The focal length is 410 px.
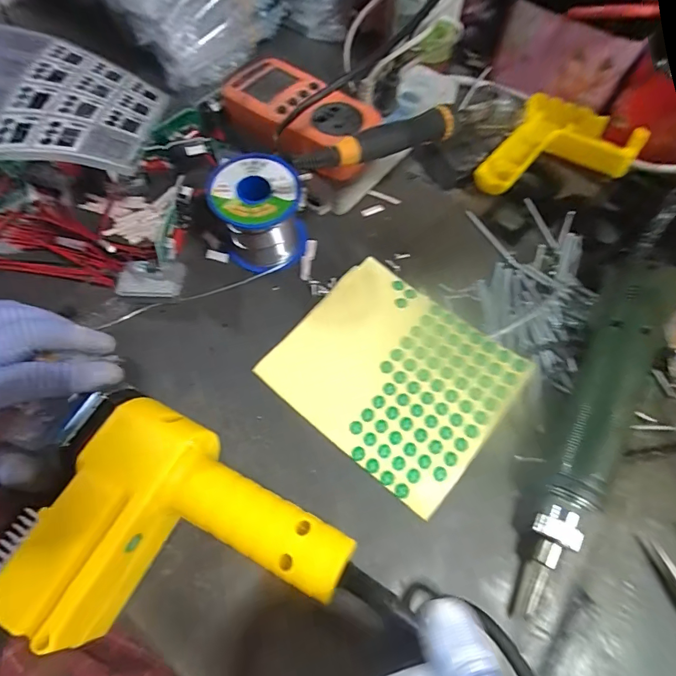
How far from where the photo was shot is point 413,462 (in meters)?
0.27

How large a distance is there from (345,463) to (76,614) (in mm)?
154

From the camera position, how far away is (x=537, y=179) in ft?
1.32

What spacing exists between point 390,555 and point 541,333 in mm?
198

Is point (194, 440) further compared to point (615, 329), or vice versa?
point (615, 329)

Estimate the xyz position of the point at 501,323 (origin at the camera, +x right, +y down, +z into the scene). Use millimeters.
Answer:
(130, -12, 320)

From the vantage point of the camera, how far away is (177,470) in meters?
0.23

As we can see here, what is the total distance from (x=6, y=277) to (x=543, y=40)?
53.8 centimetres

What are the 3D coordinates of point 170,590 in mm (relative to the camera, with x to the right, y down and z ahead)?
(-96, 145, 243)

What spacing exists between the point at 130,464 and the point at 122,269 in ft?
0.57

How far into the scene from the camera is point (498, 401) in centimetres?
28.2

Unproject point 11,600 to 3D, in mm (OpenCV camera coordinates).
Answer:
(-151, 122, 200)

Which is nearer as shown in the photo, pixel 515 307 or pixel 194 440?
pixel 194 440

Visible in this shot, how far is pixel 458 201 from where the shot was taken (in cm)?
38.7

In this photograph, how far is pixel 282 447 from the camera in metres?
0.28

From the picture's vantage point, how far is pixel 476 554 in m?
0.25

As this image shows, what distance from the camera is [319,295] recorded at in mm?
330

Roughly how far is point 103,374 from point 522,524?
27.7 centimetres

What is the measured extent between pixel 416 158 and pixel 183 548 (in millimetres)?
381

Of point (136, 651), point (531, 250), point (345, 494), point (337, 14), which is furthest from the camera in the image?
point (337, 14)

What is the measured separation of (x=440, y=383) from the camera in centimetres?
29.2

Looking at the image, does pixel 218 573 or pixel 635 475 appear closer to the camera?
pixel 218 573

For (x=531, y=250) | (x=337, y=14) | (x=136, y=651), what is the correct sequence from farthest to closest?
(x=337, y=14) > (x=531, y=250) > (x=136, y=651)
